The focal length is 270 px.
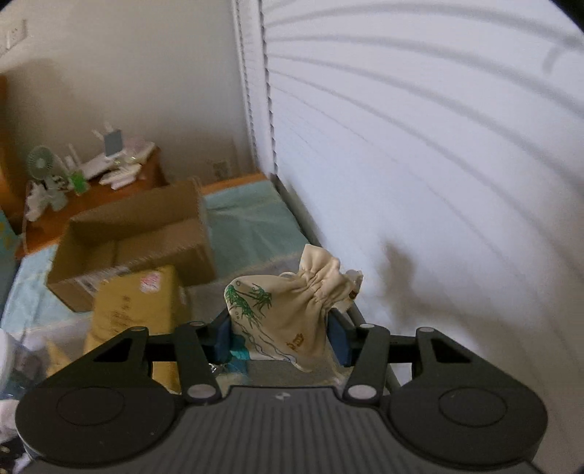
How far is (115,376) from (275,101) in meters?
0.411

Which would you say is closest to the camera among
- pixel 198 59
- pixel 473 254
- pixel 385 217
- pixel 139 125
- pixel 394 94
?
pixel 473 254

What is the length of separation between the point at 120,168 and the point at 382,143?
76.7cm

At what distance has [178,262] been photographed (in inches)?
10.82

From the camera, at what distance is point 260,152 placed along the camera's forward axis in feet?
2.731

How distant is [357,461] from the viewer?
0.035 meters

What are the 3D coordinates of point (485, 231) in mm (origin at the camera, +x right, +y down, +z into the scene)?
(94, -9, 100)

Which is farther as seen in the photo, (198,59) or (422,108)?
(198,59)

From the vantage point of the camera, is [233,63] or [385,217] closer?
[385,217]

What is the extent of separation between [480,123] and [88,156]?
1079 millimetres

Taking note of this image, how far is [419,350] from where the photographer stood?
74mm

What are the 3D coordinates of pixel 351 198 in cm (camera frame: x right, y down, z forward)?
(6.2, -4.7, 23.5)

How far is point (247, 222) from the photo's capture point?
380 mm

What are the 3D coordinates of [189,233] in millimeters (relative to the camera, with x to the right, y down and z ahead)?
(-131, -24, 373)

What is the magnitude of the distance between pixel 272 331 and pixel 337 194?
0.581 feet

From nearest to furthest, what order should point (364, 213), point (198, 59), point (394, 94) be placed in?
point (394, 94)
point (364, 213)
point (198, 59)

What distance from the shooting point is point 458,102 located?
9.0cm

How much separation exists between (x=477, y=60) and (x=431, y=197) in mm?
81

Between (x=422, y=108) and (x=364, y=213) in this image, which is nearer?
(x=422, y=108)

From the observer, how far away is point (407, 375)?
0.203 meters

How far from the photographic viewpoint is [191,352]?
0.075 m

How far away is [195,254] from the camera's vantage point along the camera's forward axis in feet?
0.906

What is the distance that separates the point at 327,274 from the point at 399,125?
0.098 m
